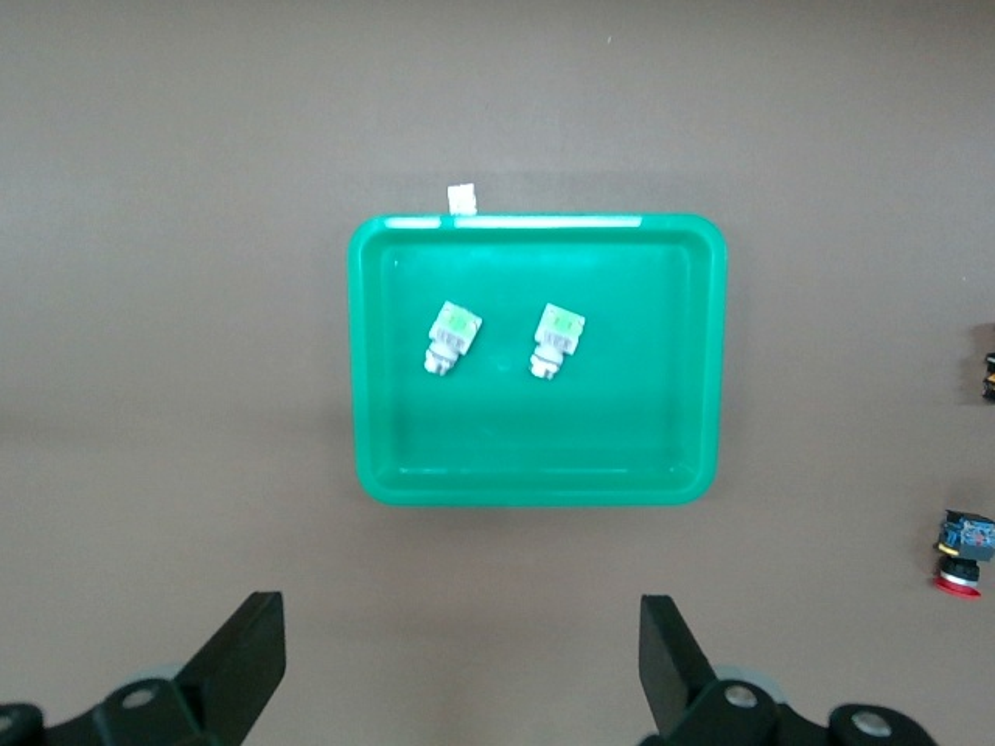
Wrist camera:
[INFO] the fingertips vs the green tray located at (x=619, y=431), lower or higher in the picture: Lower.
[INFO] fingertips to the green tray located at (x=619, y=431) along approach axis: 42.2cm.
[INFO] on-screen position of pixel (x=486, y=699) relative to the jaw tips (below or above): Below.
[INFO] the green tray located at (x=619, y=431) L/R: Right.
